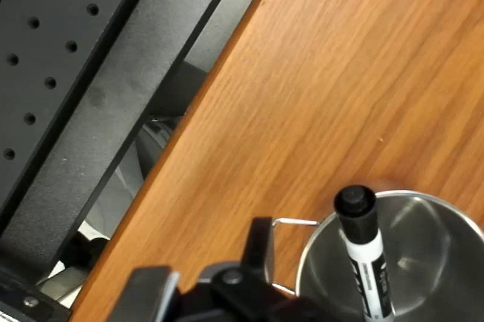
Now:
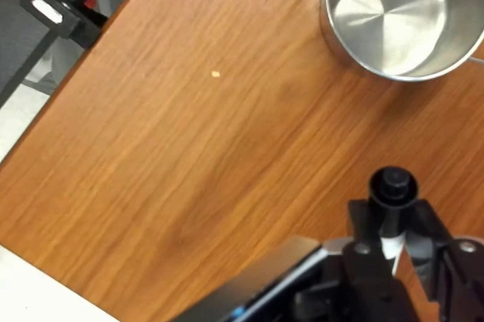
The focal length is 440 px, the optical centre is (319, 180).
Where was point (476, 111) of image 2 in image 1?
out of view
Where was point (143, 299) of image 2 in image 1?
out of view
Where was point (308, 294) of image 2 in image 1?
on the gripper
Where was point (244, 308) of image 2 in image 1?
on the gripper
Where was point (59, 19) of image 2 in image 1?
out of view
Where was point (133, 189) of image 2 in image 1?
out of view
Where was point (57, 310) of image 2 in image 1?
out of view
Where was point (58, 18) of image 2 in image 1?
out of view
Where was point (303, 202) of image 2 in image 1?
out of view
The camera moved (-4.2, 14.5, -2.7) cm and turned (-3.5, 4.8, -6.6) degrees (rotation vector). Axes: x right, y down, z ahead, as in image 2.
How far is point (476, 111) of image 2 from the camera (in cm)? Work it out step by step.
Match in image 1: out of view, so can't triangulate
Depth ≈ 32.5 cm
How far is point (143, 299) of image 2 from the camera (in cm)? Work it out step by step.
Match in image 1: out of view, so can't triangulate
Depth ≈ 32.8 cm
